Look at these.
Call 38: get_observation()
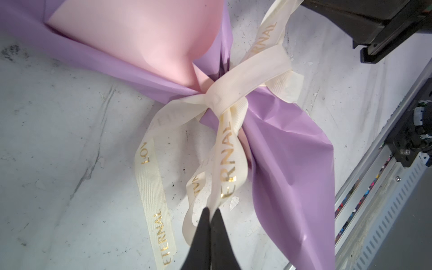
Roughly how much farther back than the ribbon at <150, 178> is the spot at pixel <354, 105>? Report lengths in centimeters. approx. 9.0 cm
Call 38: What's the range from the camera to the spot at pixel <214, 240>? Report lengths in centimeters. approx. 7.0 cm
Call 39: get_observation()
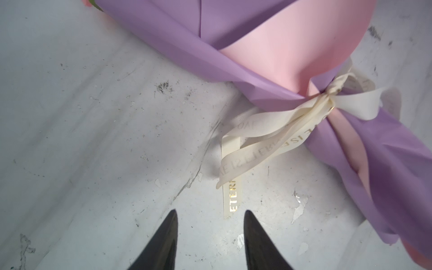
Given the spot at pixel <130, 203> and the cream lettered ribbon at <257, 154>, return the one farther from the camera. the spot at pixel <130, 203>
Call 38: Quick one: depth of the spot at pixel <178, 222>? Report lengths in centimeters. approx. 18.4 cm
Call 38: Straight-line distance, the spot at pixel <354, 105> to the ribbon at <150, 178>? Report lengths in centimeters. approx. 34.7 cm
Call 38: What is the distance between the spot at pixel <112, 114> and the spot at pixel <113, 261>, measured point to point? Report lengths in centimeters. approx. 14.9 cm
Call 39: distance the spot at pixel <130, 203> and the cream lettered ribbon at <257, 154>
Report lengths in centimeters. approx. 16.8 cm
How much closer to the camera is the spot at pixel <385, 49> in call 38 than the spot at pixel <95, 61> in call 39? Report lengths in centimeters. 6.4 cm
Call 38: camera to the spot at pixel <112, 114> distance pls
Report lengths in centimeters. approx. 16.8 cm
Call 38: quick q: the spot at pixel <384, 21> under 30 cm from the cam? yes
